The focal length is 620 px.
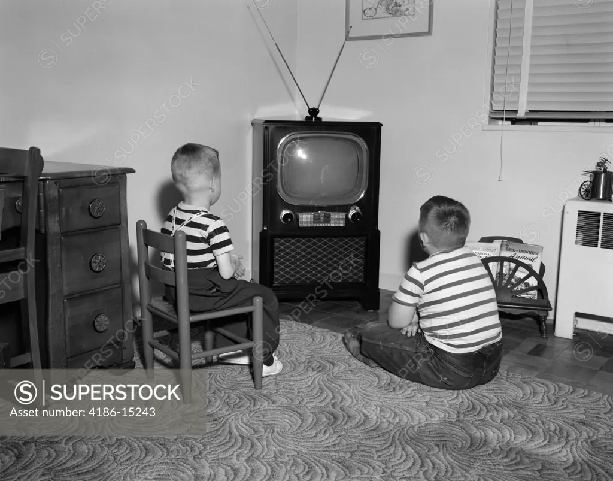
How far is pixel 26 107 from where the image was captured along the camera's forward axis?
7.30 ft

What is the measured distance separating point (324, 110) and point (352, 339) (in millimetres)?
1499

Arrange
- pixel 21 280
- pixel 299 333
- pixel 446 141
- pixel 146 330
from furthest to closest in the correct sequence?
1. pixel 446 141
2. pixel 299 333
3. pixel 146 330
4. pixel 21 280

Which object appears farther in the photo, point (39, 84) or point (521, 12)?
point (521, 12)

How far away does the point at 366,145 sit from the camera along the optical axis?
9.41ft

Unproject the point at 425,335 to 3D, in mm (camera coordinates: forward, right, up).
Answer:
(2066, 394, -316)

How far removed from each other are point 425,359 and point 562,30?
163 cm

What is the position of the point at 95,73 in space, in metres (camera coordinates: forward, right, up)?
(2.43, -0.82, 0.65)

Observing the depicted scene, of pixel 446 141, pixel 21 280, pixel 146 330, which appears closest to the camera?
pixel 21 280

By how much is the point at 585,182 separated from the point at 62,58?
219cm

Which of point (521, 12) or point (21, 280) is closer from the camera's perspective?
point (21, 280)

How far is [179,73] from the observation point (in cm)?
278

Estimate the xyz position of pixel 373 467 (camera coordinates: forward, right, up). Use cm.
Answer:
(156, 17, -57)

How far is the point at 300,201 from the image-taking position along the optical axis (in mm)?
2859

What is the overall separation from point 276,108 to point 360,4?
2.24 feet

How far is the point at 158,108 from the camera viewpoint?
8.88 feet

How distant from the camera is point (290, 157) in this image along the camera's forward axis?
9.31 feet

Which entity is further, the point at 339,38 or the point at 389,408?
the point at 339,38

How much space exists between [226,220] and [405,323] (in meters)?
1.36

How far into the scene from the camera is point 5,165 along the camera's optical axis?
68.5 inches

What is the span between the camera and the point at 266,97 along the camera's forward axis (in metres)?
3.28

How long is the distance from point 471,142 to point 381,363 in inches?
52.1

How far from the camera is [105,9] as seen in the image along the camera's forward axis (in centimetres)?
244
